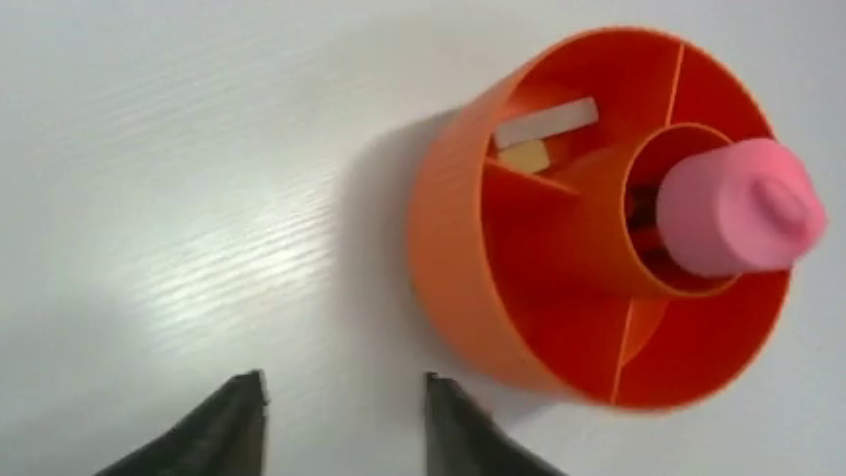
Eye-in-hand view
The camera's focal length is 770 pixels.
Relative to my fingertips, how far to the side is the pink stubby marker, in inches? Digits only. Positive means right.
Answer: +4.6
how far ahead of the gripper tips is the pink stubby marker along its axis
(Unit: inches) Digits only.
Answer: 3.3
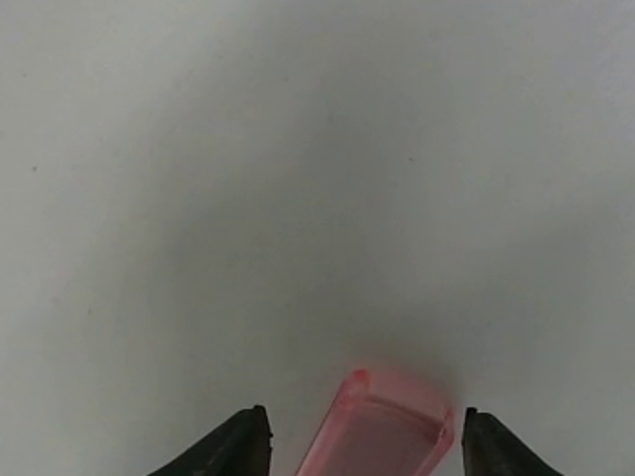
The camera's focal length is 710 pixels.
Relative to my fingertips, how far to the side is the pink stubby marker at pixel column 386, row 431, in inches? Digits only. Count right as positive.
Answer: +0.2
